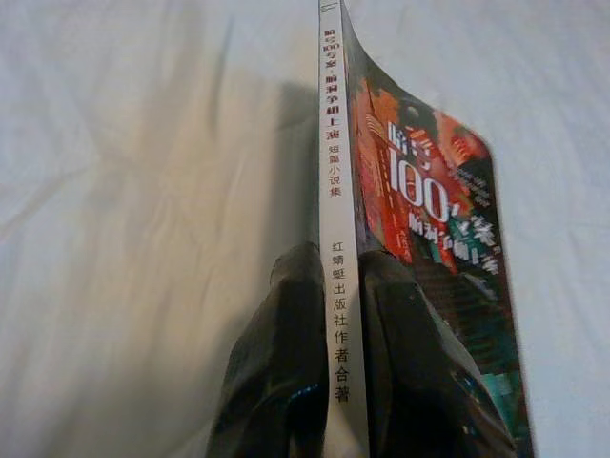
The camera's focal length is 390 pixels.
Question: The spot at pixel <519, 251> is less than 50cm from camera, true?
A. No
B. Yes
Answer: B. Yes

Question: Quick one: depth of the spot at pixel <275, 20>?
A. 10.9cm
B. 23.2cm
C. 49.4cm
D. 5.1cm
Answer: B. 23.2cm

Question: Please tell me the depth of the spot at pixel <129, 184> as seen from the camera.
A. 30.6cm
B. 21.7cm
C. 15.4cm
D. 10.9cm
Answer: C. 15.4cm

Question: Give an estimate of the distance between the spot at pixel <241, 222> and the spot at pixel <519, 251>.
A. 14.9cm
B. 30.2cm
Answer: A. 14.9cm

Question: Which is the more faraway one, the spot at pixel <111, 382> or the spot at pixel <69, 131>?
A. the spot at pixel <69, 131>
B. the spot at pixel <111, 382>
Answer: A. the spot at pixel <69, 131>

